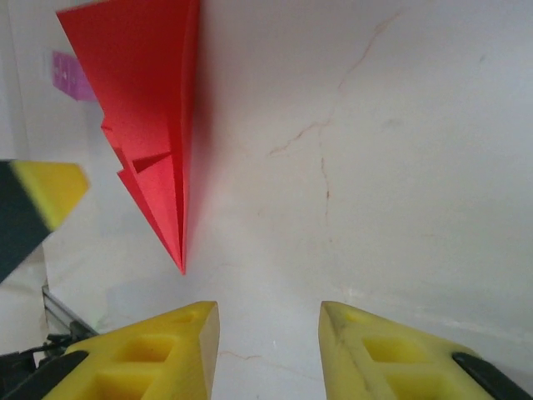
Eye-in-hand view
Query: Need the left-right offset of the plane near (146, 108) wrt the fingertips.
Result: Just about 79 millimeters left.
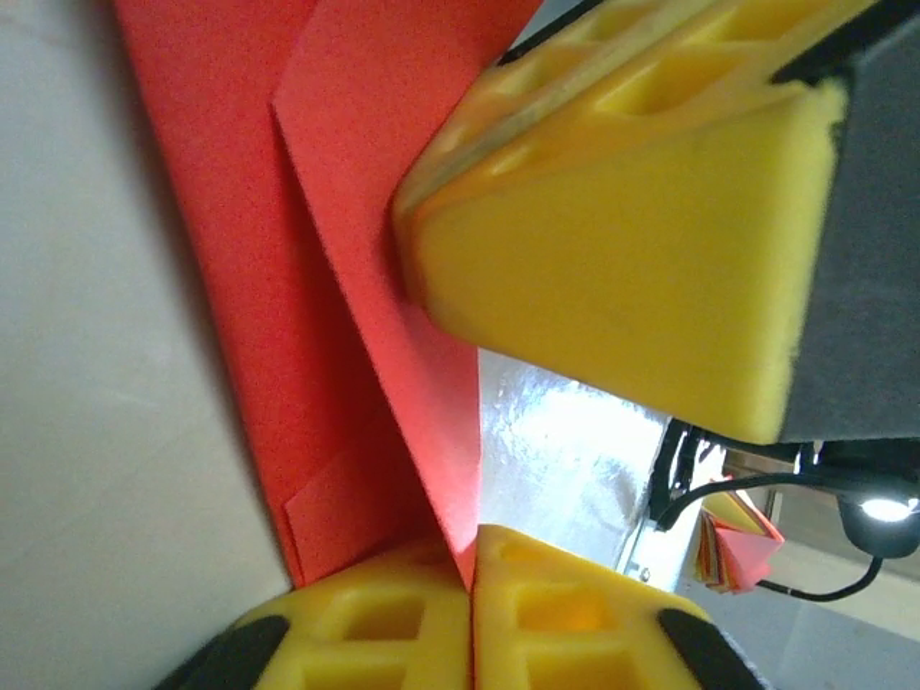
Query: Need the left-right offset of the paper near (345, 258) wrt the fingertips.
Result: Just about 14 millimeters left.
